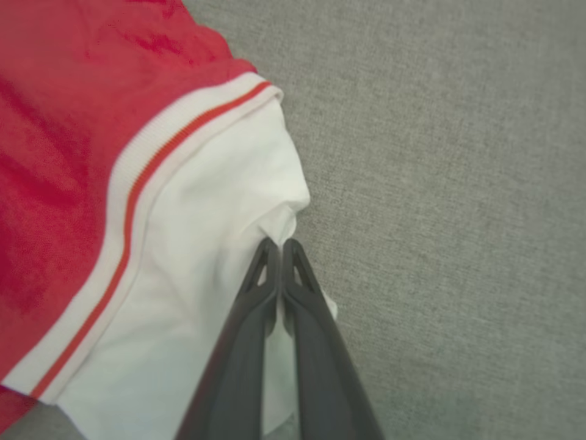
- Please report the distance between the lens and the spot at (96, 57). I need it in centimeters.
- Approximately 10.9 centimeters.
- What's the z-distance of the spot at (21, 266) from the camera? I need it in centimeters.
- Estimated at 9.9 centimeters.
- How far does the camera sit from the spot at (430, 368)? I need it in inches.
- 4.7 inches or so.
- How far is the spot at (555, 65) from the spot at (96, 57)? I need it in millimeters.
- 206 millimeters or so.
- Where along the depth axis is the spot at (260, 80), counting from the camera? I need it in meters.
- 0.115 meters.
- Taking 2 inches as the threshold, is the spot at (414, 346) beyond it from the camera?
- Yep.
